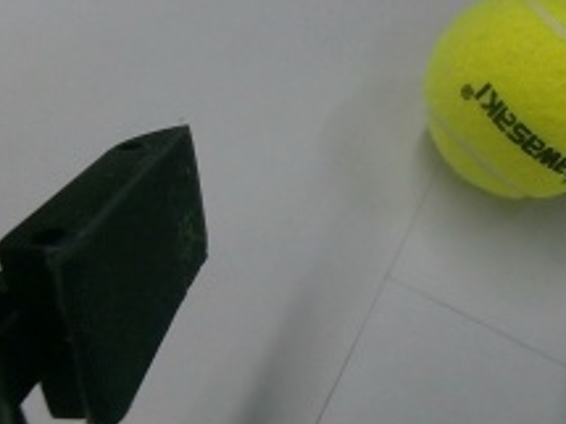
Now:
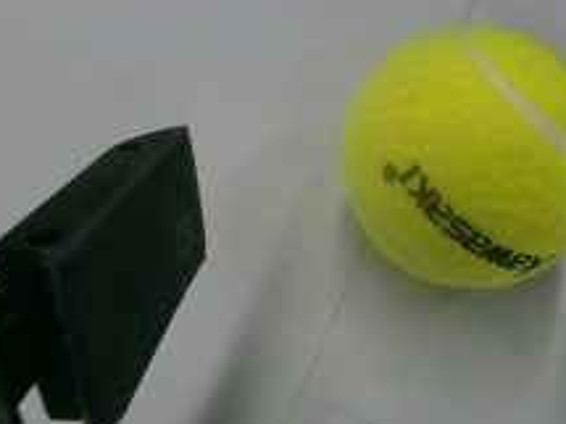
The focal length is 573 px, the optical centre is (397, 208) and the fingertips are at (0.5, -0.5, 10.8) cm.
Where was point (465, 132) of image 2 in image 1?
[526, 58]
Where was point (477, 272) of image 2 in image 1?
[532, 174]
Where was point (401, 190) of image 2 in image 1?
[475, 105]
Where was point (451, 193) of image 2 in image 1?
[515, 104]
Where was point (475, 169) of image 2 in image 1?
[533, 86]
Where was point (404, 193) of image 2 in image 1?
[477, 107]
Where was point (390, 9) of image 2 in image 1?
out of view
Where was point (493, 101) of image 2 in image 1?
[548, 35]
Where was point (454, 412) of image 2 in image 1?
[509, 298]
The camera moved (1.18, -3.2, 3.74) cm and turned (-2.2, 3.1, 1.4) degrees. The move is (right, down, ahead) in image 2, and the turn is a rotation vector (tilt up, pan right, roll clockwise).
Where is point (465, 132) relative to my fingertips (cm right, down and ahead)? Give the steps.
Match in image 1: (526, 58)
Lens distortion: small
Without the rotation = (526, 58) rotated by (2.2, -3.1, -1.4) degrees = (491, 33)
Shift in y = 33 − 132 = -99 px
Pixels from centre = 33 − 208 = -175 px
Depth = (focal length × move down − pixels from centre × move ahead) ÷ shift = (573 × (-3.2) − (-175) × 3.74) ÷ (-99) = (-1833.6 − (-654.5)) ÷ (-99) = -1179.1 ÷ (-99) = 11.9 cm
Right of the camera = (x − centre x) × depth ÷ focal length = (465 − 397) × 11.9 ÷ 573 = 1.4 cm
Down from the camera = (y − centre y) × depth ÷ focal length = (132 − 208) × 11.9 ÷ 573 = -1.6 cm
Offset = (right, down, depth) − fingertips = (1.4, -1.6, 11.9) − (0.5, -0.5, 10.8) = (0.9, -1.1, 1.1) cm
Between the fingers? maybe
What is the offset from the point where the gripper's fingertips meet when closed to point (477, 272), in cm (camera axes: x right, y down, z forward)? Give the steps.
Match in image 1: (532, 174)
Lens distortion: small
Without the rotation = (532, 174) rotated by (2.2, -3.1, -1.4) degrees = (499, 149)
Shift in y = 149 − 272 = -123 px
Pixels from centre = 149 − 208 = -59 px
Depth = (focal length × move down − pixels from centre × move ahead) ÷ shift = (573 × (-3.2) − (-59) × 3.74) ÷ (-123) = (-1833.6 − (-220.66)) ÷ (-123) = -1612.94 ÷ (-123) = 13.1 cm
Right of the camera = (x − centre x) × depth ÷ focal length = (477 − 397) × 13.1 ÷ 573 = 1.8 cm
Down from the camera = (y − centre y) × depth ÷ focal length = (272 − 208) × 13.1 ÷ 573 = 1.5 cm
Offset = (right, down, depth) − fingertips = (1.8, 1.5, 13.1) − (0.5, -0.5, 10.8) = (1.3, 2.0, 2.3) cm
Between the fingers? no
